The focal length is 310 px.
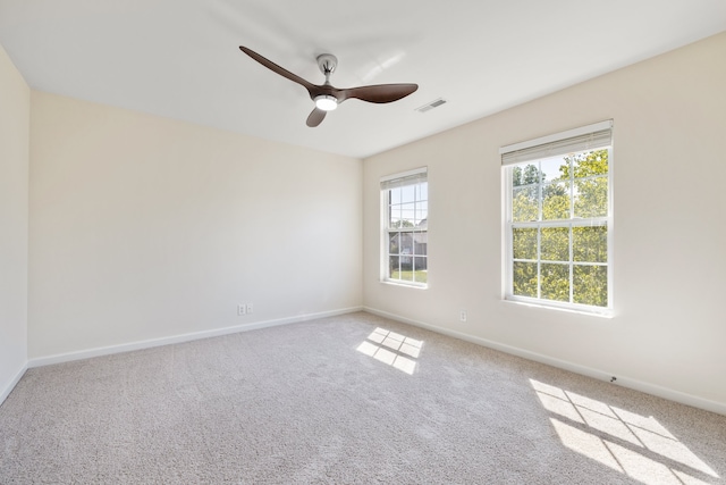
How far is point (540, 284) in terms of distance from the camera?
3.11 meters

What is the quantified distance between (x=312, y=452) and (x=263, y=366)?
135 centimetres

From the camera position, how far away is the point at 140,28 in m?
2.04

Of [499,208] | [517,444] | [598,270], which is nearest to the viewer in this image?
[517,444]

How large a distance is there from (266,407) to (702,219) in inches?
130

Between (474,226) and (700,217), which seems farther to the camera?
(474,226)

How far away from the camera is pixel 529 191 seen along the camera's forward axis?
3197mm

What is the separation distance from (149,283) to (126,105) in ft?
6.03

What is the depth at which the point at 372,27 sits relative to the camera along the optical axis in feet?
6.61

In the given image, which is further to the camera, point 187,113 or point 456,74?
point 187,113

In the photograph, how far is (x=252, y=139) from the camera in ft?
13.4

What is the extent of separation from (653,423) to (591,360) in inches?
26.6

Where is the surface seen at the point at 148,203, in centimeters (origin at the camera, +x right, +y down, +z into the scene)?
(-232, -42, 339)

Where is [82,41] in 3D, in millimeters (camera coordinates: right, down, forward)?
(-1932, -1382, 2162)

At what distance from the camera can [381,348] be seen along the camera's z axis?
3.42 meters

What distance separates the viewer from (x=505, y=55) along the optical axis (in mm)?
2301

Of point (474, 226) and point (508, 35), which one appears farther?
point (474, 226)

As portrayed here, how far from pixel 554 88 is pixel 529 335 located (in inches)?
90.8

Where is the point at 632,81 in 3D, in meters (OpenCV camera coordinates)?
(2.10, -1.26, 2.45)

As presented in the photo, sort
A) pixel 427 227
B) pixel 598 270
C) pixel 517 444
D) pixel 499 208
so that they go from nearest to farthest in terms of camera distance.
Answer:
pixel 517 444 < pixel 598 270 < pixel 499 208 < pixel 427 227

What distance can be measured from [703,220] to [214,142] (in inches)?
180

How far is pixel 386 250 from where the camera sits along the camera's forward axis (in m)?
4.88

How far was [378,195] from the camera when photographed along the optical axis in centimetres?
490
